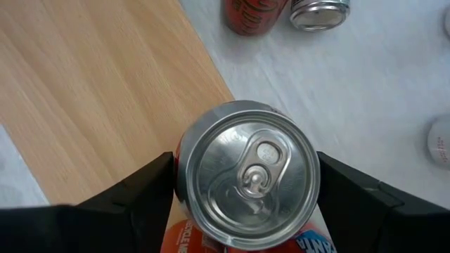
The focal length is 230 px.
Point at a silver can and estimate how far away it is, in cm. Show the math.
Position in the image: (247, 160)
Opposite edges: (194, 123), (299, 228)
Apparent size = √((299 - 194)² + (228 - 123)²) = 148 px
Actual size ≈ 5.7 cm
Distance from the camera = focal length × actual size / apparent size = 230 × 5.7 / 148 = 8.9 cm
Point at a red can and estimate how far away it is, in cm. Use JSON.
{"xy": [252, 14], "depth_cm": 20.9}
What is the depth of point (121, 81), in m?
0.207
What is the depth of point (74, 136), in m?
0.205
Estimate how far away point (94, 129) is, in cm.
20.5
